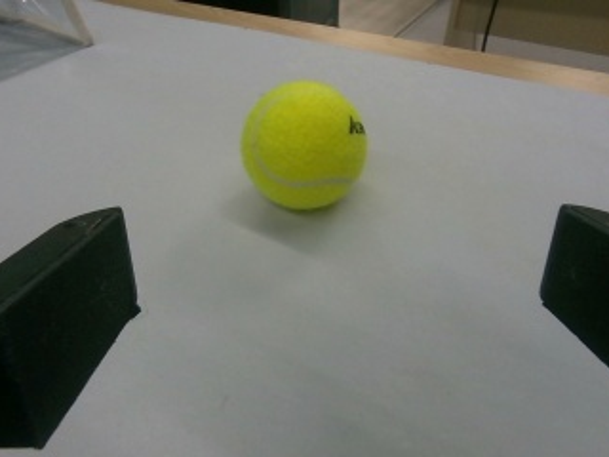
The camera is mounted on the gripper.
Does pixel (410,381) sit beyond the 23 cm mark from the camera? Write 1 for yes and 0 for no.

0

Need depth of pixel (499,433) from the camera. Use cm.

14.5 cm

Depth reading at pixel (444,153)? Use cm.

26.9 cm

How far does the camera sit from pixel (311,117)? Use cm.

19.1 cm

